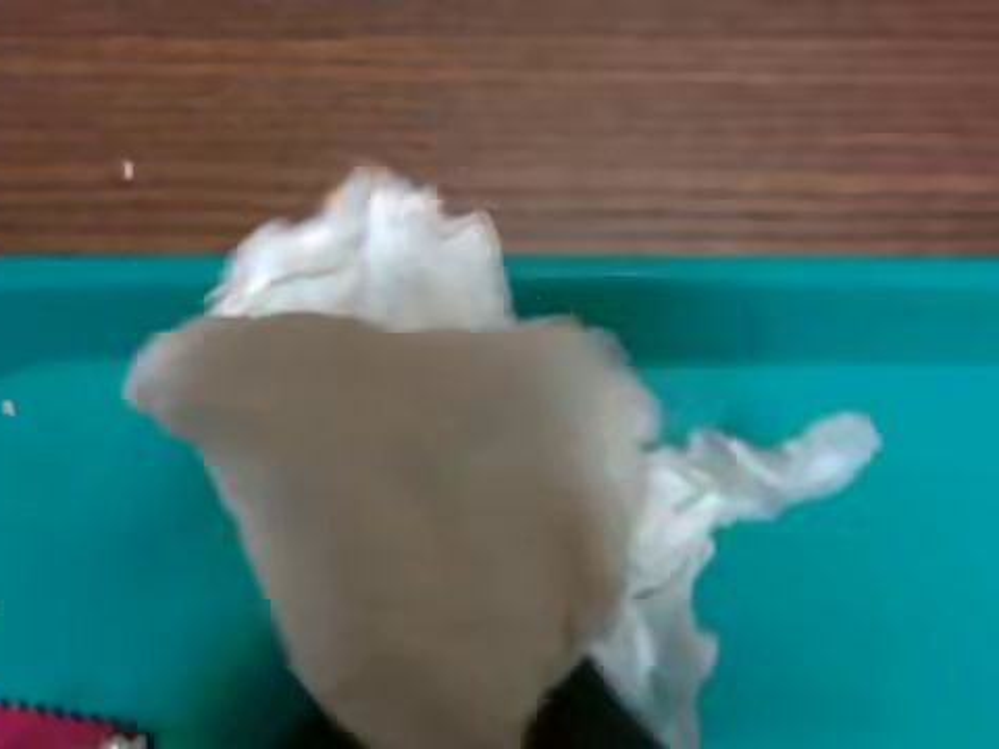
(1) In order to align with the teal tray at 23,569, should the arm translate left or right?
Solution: left
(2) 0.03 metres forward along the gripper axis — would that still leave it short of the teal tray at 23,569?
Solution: no
